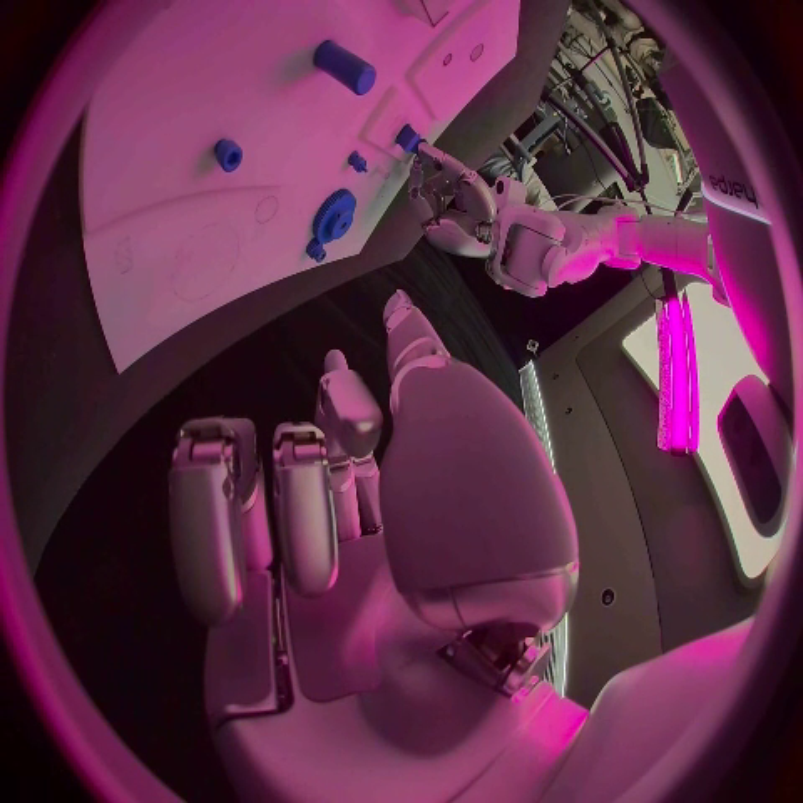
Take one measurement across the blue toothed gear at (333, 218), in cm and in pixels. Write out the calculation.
True size: about 7.7 cm
Endpoints: (309, 255), (350, 194)
Size in the image = sqrt((350 - 309)^2 + (255 - 194)^2) = 73 px
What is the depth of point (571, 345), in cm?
203.9
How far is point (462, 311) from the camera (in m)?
2.00
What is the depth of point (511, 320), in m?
2.35
